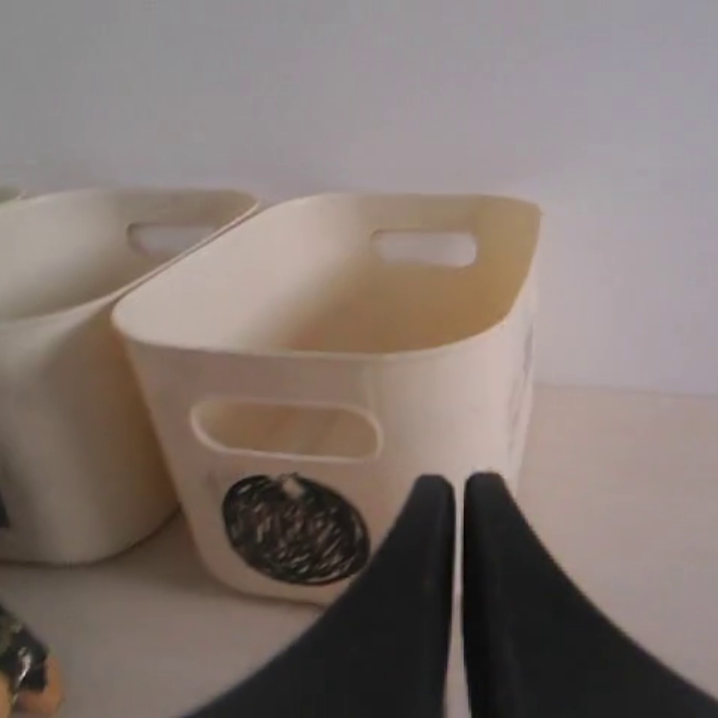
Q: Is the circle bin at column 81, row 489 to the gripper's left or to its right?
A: The side of the gripper that the circle bin at column 81, row 489 is on is the left.
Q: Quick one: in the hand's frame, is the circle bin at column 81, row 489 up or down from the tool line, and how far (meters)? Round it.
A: In the gripper's frame, the vertical correction needed to align with the circle bin at column 81, row 489 is 0.12 meters down.
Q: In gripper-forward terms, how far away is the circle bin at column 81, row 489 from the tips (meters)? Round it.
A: The forward offset of the circle bin at column 81, row 489 from the gripper's fingertips along the approach axis is 0.21 meters.
